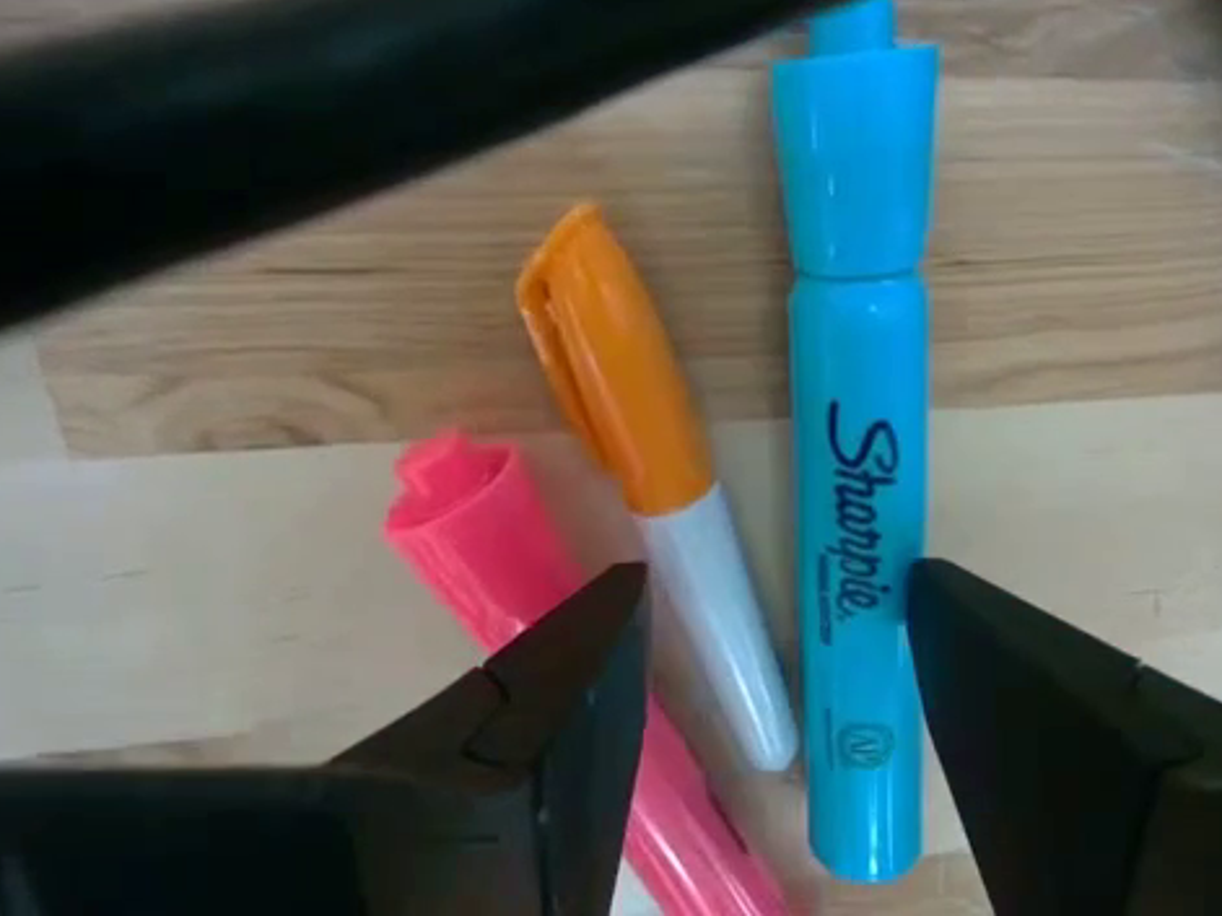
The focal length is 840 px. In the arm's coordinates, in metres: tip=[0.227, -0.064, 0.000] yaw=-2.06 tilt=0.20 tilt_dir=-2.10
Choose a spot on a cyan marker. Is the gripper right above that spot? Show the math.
Cyan marker: at (849, 554)
Where the gripper would land: (770, 571)
Offset right in the image ≈ 0.008 m
Offset up in the image ≈ 0.006 m
Image right, in the arm's axes = (cos(yaw), sin(yaw)) = (cos(-2.06), sin(-2.06)) = (-0.470, -0.883)
Image up, in the arm's axes = (-sin(yaw), cos(yaw)) = (0.883, -0.470)
Move = offset right × image right + offset up × image up = 0.008 × (-0.470, -0.883) + 0.006 × (0.883, -0.470) = (0.002, -0.010) m
Target = tip + move = (0.227, -0.064) + (0.002, -0.010) = (0.229, -0.074) m
Length of the move = √(0.002² + (-0.010)²) = 0.010 m
Lined up (within 0.02 m)? 0.010 < 0.02, so yes
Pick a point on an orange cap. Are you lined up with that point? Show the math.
Orange cap: at (655, 502)
Where the gripper would land: (770, 571)
Offset right in the image ≈ -0.016 m
Offset up in the image ≈ 0.014 m
Image right, in the arm's axes = (cos(yaw), sin(yaw)) = (cos(-2.06), sin(-2.06)) = (-0.470, -0.883)
Image up, in the arm's axes = (-sin(yaw), cos(yaw)) = (0.883, -0.470)
Move = offset right × image right + offset up × image up = -0.016 × (-0.470, -0.883) + 0.014 × (0.883, -0.470) = (0.020, 0.008) m
Target = tip + move = (0.227, -0.064) + (0.020, 0.008) = (0.247, -0.056) m
Length of the move = √(0.020² + 0.008²) = 0.022 m
Lined up (within 0.02 m)? 0.022 ≥ 0.02, so no
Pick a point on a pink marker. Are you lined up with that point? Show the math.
Pink marker: at (486, 566)
Where the gripper would land: (770, 571)
Offset right in the image ≈ -0.037 m
Offset up in the image ≈ 0.006 m
Image right, in the arm's axes = (cos(yaw), sin(yaw)) = (cos(-2.06), sin(-2.06)) = (-0.470, -0.883)
Image up, in the arm's axes = (-sin(yaw), cos(yaw)) = (0.883, -0.470)
Move = offset right × image right + offset up × image up = -0.037 × (-0.470, -0.883) + 0.006 × (0.883, -0.470) = (0.023, 0.030) m
Target = tip + move = (0.227, -0.064) + (0.023, 0.030) = (0.250, -0.034) m
Length of the move = √(0.023² + 0.030²) = 0.038 m
Lined up (within 0.02 m)? 0.038 ≥ 0.02, so no
